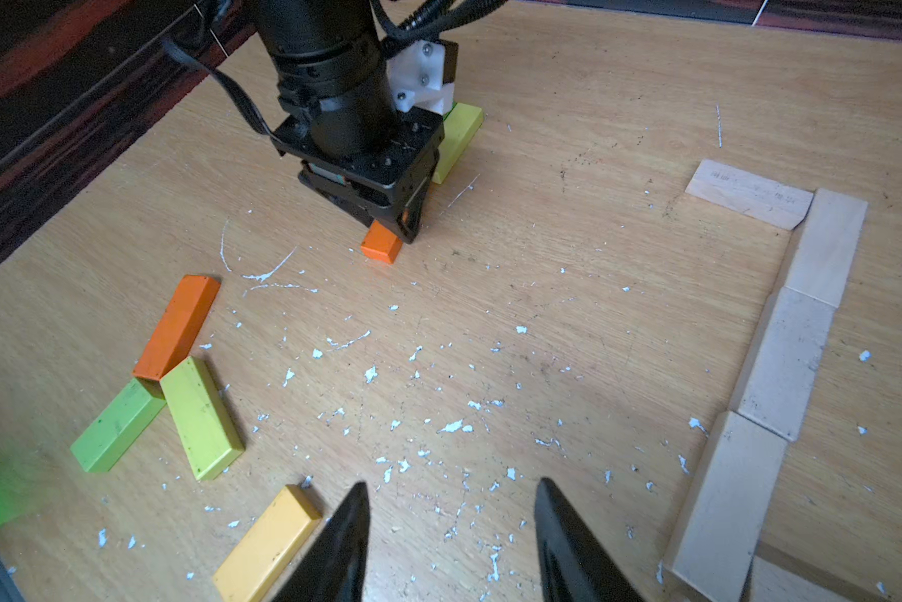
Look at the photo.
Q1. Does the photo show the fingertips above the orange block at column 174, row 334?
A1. No.

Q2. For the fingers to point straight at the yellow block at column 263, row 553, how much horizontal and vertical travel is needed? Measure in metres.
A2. Move 0.110 m left and 0.130 m down.

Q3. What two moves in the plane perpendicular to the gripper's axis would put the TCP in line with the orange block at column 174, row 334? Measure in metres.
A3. You'd move 0.227 m left and 0.062 m down.

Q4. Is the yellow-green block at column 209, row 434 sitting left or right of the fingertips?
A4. Left, as far as I can tell.

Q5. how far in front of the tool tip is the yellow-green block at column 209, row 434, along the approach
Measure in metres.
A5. Approximately 0.115 m.

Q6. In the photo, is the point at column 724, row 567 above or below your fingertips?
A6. The point at column 724, row 567 appears below the fingertips in the photo.

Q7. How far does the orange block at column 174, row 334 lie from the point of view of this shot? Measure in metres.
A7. Approximately 0.286 m.

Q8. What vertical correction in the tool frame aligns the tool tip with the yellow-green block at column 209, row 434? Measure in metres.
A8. It's 0.099 m down.

